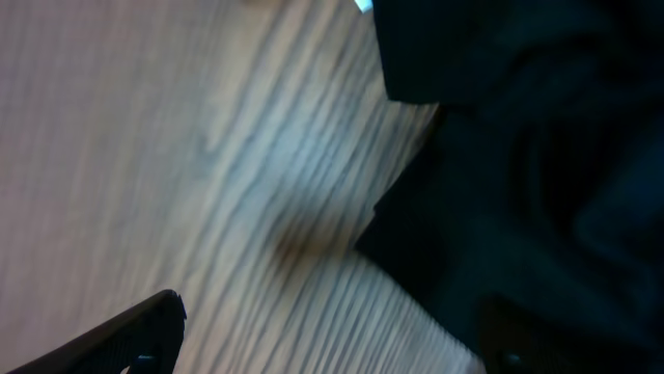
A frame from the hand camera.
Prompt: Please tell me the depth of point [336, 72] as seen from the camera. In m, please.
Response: Estimated at 0.136 m.

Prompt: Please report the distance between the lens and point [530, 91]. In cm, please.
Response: About 12.1 cm.

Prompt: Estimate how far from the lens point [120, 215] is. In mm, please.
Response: 157 mm.

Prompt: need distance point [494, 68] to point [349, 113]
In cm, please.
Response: I get 5.6 cm.

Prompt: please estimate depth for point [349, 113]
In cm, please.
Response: It's roughly 13.7 cm from the lens.

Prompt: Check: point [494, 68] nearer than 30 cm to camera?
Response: Yes

